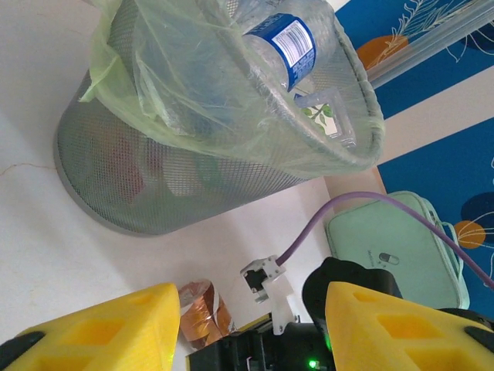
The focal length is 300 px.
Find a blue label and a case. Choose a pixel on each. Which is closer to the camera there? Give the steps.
Blue label: pixel (289, 46), depth ~ 22.2 cm
Case: pixel (394, 247), depth ~ 61.7 cm
Comparison: 22.2 < 61.7
Closer: blue label
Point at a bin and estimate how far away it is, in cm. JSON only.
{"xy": [154, 185], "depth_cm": 27.2}
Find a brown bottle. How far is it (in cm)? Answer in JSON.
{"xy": [202, 309], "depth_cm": 34.1}
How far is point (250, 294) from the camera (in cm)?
48.2
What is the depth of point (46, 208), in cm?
31.7
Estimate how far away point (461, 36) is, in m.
0.712
